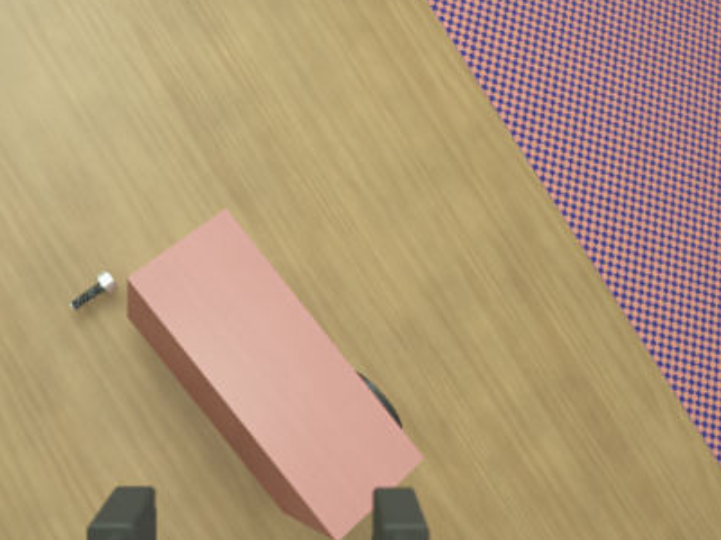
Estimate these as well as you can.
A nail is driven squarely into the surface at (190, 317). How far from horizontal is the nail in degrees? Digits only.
90
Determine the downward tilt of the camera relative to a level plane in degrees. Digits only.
67
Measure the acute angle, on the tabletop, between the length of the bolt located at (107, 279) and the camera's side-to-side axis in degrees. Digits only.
41
